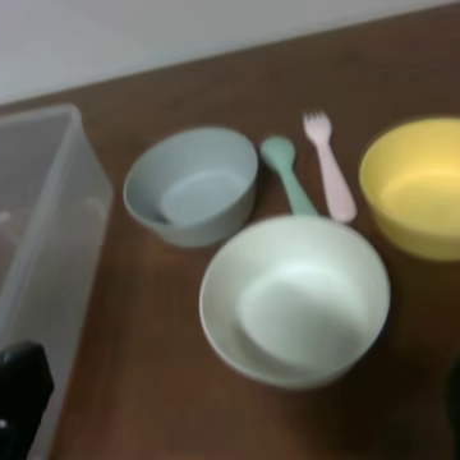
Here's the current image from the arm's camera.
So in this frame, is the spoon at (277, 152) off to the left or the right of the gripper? right
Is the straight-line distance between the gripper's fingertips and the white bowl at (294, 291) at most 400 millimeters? Yes
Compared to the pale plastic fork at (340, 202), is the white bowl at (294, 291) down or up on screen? down
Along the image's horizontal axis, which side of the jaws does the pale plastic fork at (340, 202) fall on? right
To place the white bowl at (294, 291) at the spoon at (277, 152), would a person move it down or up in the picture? up
